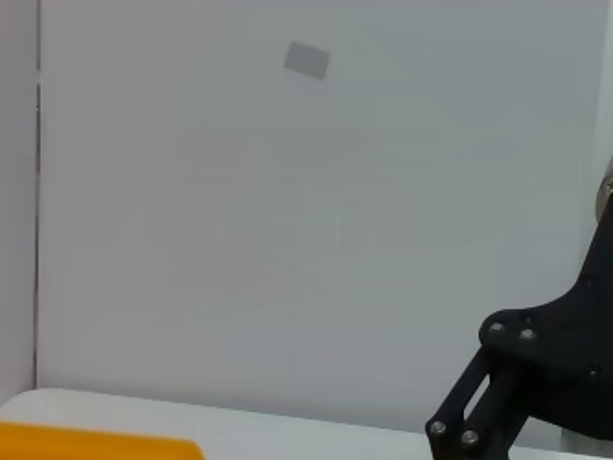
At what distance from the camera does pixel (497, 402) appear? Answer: Depth: 342 mm.
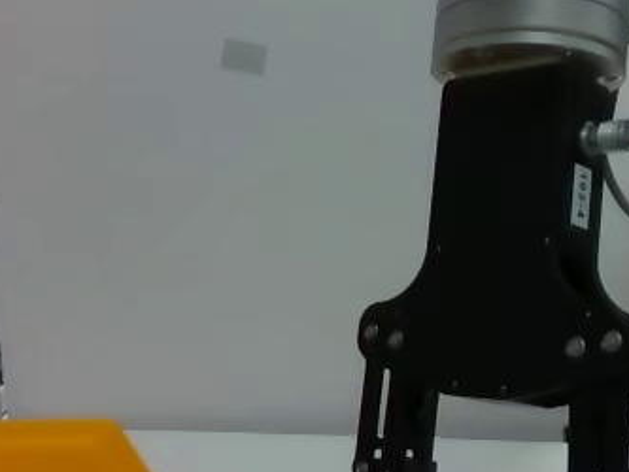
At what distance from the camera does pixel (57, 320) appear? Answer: Depth: 817 mm.
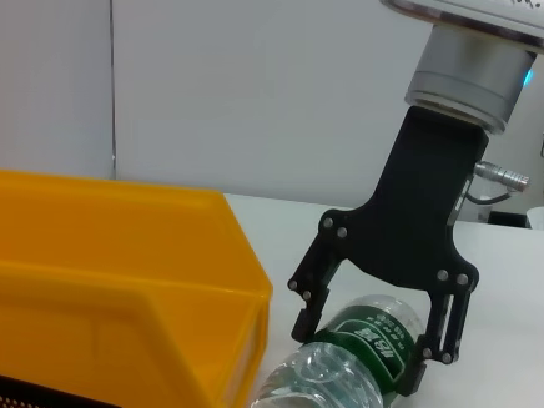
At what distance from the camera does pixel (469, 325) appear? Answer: Depth: 566 mm.
